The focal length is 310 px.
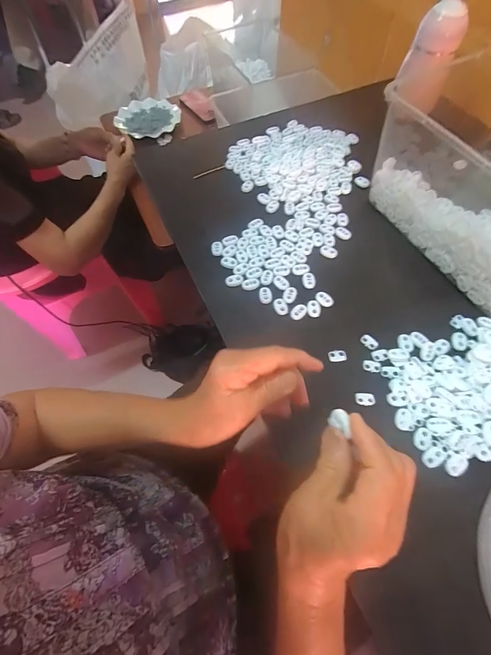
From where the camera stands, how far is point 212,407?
0.795 ft

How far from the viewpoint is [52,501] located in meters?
0.248

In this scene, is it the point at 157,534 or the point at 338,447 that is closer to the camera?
the point at 338,447

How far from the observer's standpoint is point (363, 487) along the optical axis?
0.188 m

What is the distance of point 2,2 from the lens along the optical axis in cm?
179.4

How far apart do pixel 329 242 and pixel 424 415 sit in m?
0.245

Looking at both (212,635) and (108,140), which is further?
(108,140)

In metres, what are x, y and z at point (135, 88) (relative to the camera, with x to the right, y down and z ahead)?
(-0.435, -0.941, 1.203)

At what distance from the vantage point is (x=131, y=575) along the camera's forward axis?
9.64 inches

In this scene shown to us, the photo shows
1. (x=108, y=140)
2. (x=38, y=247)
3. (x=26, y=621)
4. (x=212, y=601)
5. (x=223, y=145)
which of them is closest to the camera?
(x=26, y=621)

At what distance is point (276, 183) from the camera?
0.470m

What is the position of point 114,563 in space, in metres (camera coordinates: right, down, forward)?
(-0.103, 0.186, 0.242)

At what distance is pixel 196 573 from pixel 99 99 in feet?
4.887

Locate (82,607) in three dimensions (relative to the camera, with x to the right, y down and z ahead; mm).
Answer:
(-110, 189, 208)

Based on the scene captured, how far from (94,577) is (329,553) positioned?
17.4 cm

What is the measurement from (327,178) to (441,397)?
0.350 metres

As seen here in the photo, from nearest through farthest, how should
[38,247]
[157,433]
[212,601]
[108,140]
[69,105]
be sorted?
1. [157,433]
2. [212,601]
3. [38,247]
4. [108,140]
5. [69,105]

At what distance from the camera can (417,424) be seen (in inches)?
12.47

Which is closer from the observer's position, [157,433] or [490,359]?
[157,433]

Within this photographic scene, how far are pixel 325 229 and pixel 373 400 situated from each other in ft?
0.795

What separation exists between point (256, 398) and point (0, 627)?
190mm

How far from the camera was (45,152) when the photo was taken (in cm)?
85.2

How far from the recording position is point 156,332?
3.827ft
